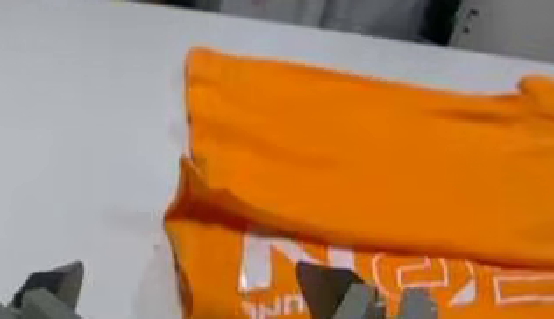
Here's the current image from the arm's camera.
For this image, determine the depth of the surface at (165, 51). Answer in a sentence. The camera is 51.6 cm from the surface at (165, 51).
The surface at (234, 284) — depth? Answer in a sentence. The surface at (234, 284) sits about 27.3 cm away.
I want the depth gap: how far behind the surface at (37, 88) is the surface at (521, 35)? Tell me briefly. Roughly 187.9 cm.
Can you measure the surface at (37, 88) to the surface at (141, 118)? Tell me briefly. Estimated: 8.3 cm.
What's the distance to the surface at (141, 118) from the camera position? Answer in a sentence. It's 39.6 cm away.
What depth does the camera see the surface at (314, 11) at? Tell me briefly. Approximately 170.6 cm.
Let me know the depth of the surface at (470, 28). Tell me briefly. About 223.1 cm.
